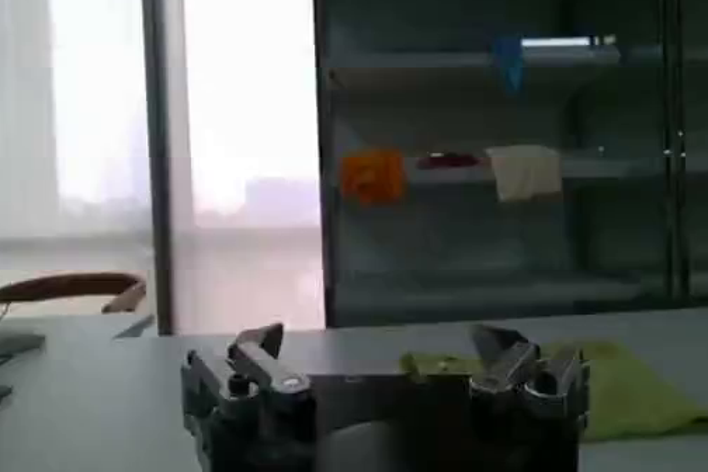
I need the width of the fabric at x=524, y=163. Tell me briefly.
Width-wise, the fabric at x=524, y=163 comes in at 0.19 m.

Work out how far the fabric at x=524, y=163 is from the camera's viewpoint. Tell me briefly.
The estimated depth of the fabric at x=524, y=163 from the camera is 1.34 m.

